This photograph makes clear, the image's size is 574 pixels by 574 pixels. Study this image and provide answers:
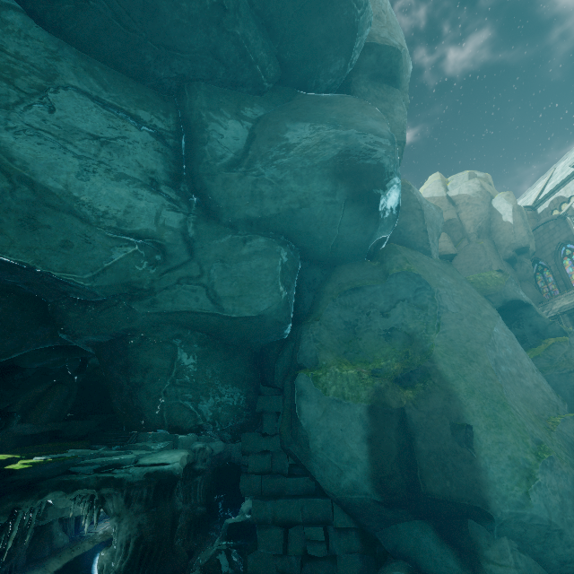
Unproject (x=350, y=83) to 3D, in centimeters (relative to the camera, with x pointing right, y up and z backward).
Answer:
(165, 529, -748)

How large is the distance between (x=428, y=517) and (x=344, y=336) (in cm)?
302

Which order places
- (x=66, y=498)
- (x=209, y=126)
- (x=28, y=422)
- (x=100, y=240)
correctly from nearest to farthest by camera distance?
(x=100, y=240)
(x=209, y=126)
(x=66, y=498)
(x=28, y=422)

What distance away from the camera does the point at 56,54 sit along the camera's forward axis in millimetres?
4750

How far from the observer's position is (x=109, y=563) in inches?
655

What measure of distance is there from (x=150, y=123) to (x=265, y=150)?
2.32 meters

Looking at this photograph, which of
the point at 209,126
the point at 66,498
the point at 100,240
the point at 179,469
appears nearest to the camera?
the point at 100,240

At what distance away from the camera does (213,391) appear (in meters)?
6.34

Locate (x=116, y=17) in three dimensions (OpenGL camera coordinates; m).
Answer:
(-2.77, 4.37, -4.66)

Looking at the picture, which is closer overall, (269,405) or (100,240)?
(100,240)

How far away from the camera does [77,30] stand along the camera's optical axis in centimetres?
470

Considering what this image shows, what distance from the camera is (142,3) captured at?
15.0 feet

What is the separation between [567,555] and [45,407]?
30186mm

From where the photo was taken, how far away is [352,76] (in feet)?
24.5

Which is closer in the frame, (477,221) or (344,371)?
(344,371)

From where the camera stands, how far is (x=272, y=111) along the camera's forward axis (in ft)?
20.7

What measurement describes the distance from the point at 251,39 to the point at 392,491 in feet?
25.7

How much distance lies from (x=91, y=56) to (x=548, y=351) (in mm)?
11097

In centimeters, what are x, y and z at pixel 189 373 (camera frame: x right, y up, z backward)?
(-203, -180, -598)

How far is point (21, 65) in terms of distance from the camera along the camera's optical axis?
4.48 m

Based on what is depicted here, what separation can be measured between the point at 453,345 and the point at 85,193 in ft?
22.3

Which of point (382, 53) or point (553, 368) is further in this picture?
point (382, 53)

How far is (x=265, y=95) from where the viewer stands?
6.41 metres
